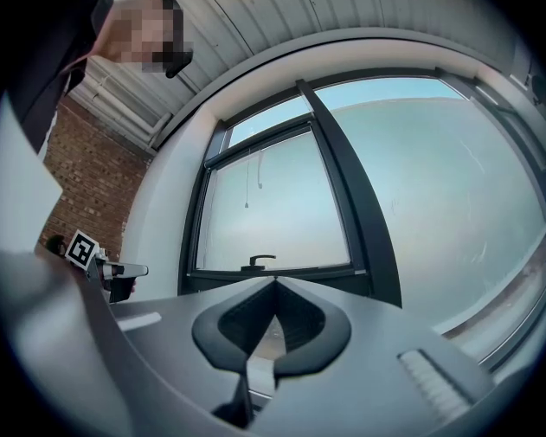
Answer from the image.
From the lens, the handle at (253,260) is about 53.7 centimeters away.
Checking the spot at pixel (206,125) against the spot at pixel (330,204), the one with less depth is the spot at pixel (330,204).
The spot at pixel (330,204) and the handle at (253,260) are 39.1 centimeters apart.
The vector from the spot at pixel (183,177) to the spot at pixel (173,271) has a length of 58.7 centimeters.
